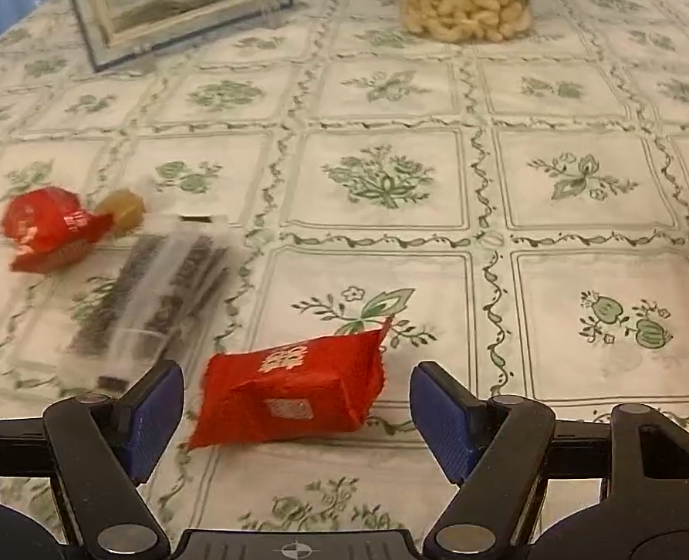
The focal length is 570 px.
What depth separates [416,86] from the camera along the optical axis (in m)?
0.325

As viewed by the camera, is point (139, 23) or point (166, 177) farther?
point (139, 23)

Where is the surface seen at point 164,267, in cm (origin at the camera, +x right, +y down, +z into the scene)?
(-6.7, -0.4, 21.0)

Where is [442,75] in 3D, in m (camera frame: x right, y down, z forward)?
(0.061, -0.122, 0.333)

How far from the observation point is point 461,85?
0.324m

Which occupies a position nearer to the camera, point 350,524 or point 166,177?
point 350,524

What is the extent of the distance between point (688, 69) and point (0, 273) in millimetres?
437

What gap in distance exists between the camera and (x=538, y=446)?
0.081 m

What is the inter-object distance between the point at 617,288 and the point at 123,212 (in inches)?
8.57

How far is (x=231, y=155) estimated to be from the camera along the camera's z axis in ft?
0.964

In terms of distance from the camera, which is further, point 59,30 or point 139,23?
point 59,30

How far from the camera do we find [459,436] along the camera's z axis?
0.104 metres

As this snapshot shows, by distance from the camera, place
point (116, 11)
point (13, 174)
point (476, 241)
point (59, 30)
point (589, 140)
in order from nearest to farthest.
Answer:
1. point (476, 241)
2. point (589, 140)
3. point (13, 174)
4. point (116, 11)
5. point (59, 30)

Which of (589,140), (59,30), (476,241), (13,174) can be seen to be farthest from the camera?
(59,30)

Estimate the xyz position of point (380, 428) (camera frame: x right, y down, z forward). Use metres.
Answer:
(0.012, 0.047, 0.180)

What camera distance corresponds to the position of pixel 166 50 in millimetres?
404

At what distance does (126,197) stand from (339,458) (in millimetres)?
167

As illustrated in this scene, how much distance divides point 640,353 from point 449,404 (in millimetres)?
115

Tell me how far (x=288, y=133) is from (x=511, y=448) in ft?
0.819

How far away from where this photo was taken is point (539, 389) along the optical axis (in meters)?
0.183

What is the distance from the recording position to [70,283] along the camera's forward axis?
23.9 cm

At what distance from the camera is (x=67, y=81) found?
393 millimetres

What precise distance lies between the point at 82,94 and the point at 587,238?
343mm
